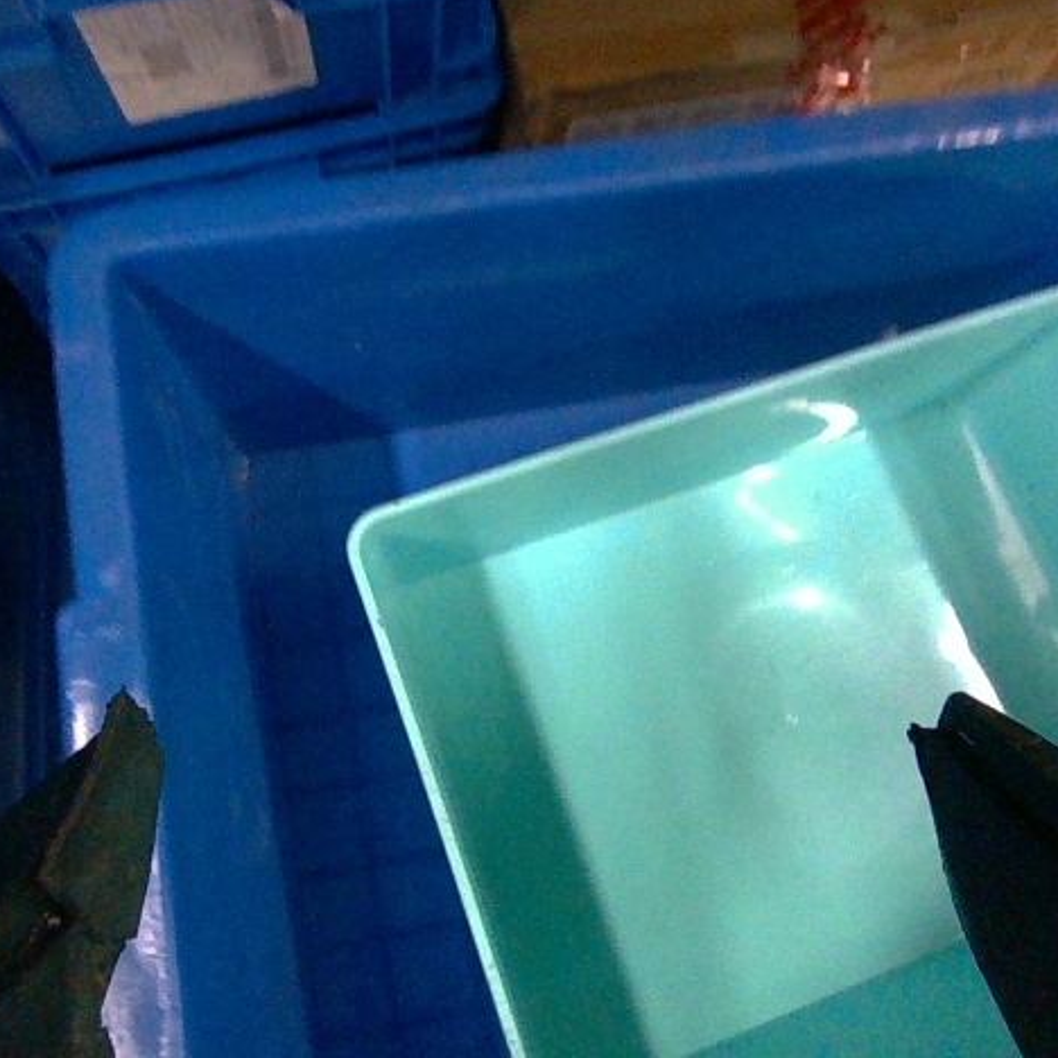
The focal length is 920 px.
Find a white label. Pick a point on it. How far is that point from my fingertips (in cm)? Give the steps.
Where the fingertips would meet: pixel (543, 743), depth: about 10.0 cm
White label: pixel (193, 48), depth: about 40.8 cm
Forward = object depth - fingertip depth = 40.8 - 10.0 = 30.8 cm
Right of the fingertips: about -13.0 cm
Down from the fingertips: about -24.1 cm
Straight-line distance = sqrt(forward^2 + right^2 + down^2) = sqrt(30.8^2 + (-13.0)^2 + (-24.1)^2) = 41.2 cm
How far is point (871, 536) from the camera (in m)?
0.43
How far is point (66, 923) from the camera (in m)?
0.08
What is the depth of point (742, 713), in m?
0.41
